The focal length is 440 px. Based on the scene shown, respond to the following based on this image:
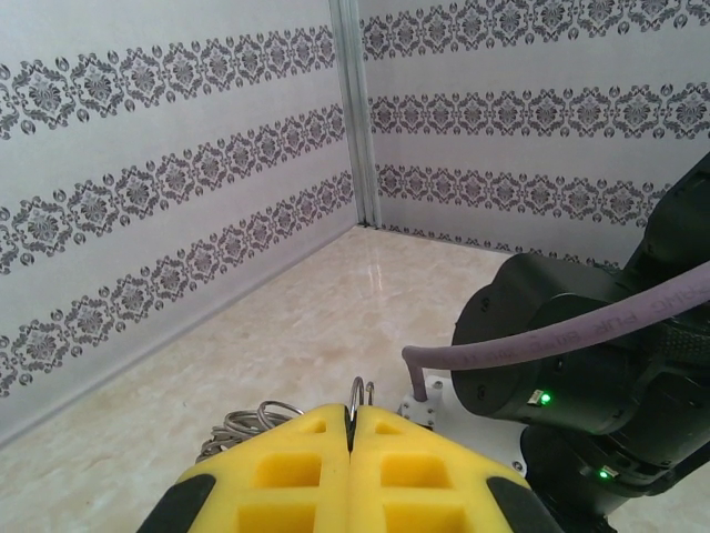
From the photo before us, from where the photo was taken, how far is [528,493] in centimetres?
6.0

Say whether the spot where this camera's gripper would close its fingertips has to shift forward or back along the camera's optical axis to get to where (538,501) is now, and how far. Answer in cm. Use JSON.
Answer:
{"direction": "back", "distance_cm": 3.5}

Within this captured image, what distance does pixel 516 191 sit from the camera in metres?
0.748

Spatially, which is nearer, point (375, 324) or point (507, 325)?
point (507, 325)

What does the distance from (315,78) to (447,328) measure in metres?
0.511

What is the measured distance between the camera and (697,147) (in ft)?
1.861

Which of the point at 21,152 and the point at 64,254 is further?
the point at 64,254

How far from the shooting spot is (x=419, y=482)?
73mm

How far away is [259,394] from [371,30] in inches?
25.70

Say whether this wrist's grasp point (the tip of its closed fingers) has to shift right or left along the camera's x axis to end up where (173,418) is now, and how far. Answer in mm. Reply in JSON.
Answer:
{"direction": "left", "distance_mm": 196}

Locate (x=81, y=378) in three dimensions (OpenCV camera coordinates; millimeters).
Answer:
(-349, 141, 567)

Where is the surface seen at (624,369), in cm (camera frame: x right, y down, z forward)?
(10.9, 3.9, 17.1)

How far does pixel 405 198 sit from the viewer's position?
2.957ft

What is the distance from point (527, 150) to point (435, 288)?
279 mm

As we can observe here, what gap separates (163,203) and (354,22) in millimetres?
478

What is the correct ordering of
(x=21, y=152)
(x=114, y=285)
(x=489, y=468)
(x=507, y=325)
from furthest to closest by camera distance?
1. (x=114, y=285)
2. (x=21, y=152)
3. (x=507, y=325)
4. (x=489, y=468)

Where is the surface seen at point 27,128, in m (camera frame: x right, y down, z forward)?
(-0.352, -0.156, 0.474)

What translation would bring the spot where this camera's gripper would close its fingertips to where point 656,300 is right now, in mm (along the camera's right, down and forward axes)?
(88, -26, 31)

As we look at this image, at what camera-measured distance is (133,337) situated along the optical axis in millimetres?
613

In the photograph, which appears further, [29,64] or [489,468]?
[29,64]

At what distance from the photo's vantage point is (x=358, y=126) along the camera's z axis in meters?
0.870

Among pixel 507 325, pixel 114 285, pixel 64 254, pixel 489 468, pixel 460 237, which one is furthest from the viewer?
pixel 460 237

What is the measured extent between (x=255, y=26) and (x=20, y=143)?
378 millimetres

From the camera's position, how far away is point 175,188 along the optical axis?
623 millimetres

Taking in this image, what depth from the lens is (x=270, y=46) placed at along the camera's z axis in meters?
0.697

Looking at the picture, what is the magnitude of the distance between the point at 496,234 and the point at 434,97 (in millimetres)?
272

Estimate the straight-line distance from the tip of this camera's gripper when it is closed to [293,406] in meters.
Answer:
0.401
